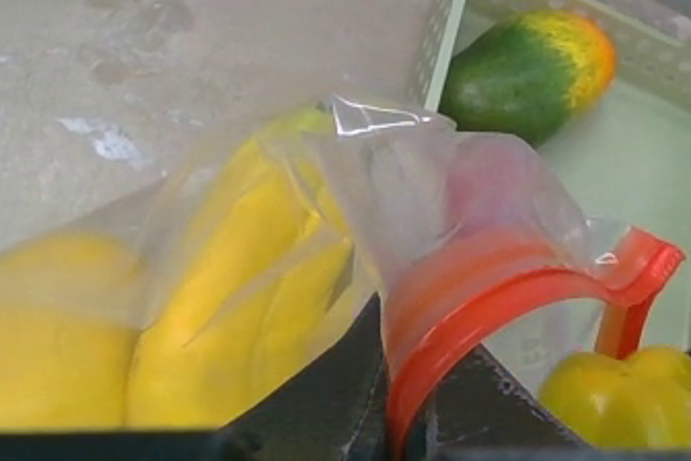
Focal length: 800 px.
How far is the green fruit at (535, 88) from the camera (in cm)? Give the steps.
True size ~ 6.1 cm
Edges: (490, 29), (562, 123)
Size in the image = sqrt((562 - 490)**2 + (123 - 29)**2) = 118 px
Depth = focal length * true size / size in the image = 800 * 6.1 / 118 = 41.4 cm
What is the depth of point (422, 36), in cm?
44.1
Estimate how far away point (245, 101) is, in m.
0.384
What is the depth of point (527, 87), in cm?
38.7
